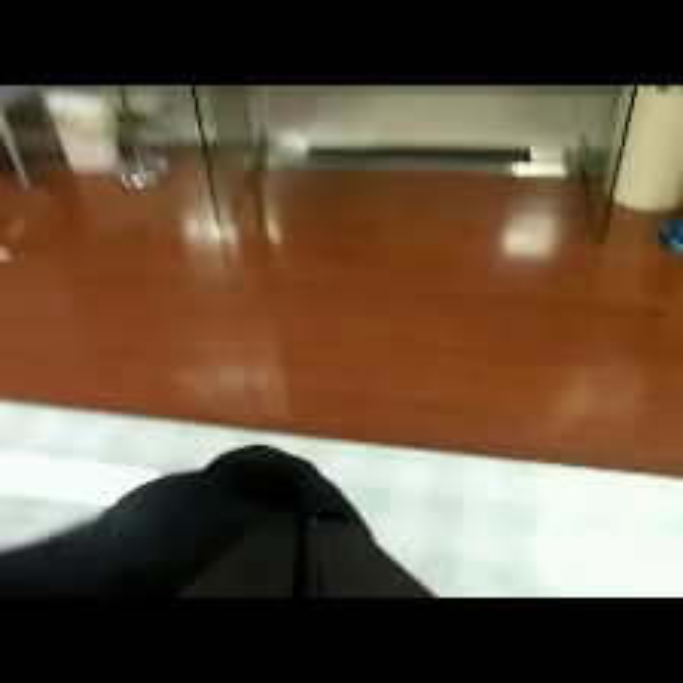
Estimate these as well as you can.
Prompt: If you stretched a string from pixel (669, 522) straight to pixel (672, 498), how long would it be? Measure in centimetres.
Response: 3.0 cm

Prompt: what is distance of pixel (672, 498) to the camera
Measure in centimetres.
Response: 69.3 cm

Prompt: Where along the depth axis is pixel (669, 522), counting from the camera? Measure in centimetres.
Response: 67.6 cm

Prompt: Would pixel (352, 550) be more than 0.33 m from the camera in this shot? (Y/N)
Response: N

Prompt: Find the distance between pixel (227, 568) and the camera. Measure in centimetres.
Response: 14.2 cm

